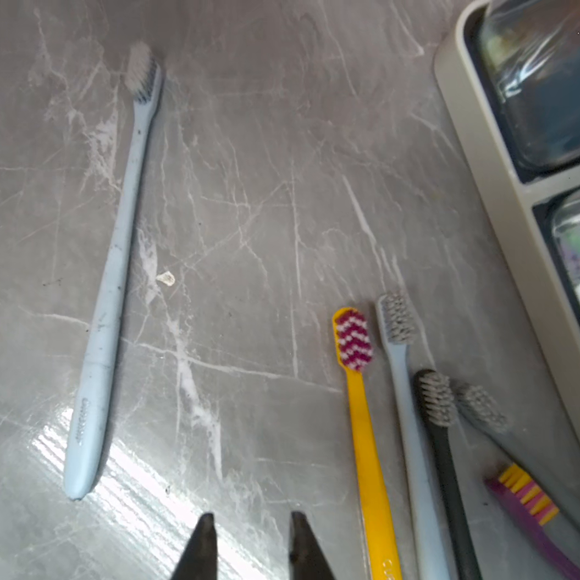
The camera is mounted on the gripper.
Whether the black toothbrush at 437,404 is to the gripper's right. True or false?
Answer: true
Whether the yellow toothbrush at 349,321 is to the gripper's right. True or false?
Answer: true
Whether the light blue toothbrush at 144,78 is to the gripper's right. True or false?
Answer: false
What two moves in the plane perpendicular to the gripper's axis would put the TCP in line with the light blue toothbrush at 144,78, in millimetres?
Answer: The gripper should go 52mm to the left and 106mm up.
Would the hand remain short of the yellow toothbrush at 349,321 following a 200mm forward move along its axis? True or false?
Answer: false
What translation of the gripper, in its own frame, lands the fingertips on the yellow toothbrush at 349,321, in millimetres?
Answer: Measured from the fingertips in the tool frame, the yellow toothbrush at 349,321 lies 37mm to the right, 23mm up and 69mm forward.
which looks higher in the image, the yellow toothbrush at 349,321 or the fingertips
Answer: The yellow toothbrush at 349,321 is higher in the image.
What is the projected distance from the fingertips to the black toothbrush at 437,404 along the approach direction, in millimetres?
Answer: About 54mm, forward only.
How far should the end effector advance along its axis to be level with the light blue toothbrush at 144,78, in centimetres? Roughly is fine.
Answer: Approximately 14cm.
